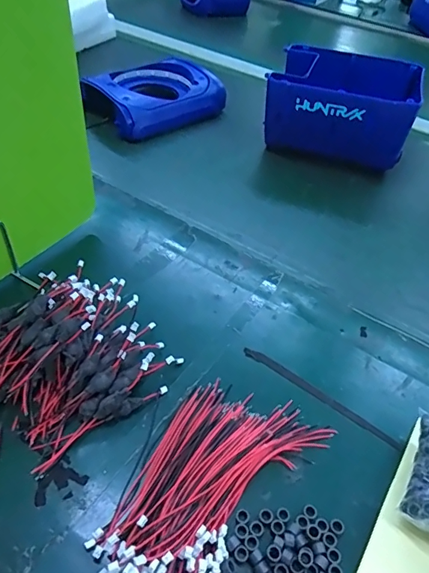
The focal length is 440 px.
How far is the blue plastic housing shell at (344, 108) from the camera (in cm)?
69.8
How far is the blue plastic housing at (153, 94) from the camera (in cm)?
78.7
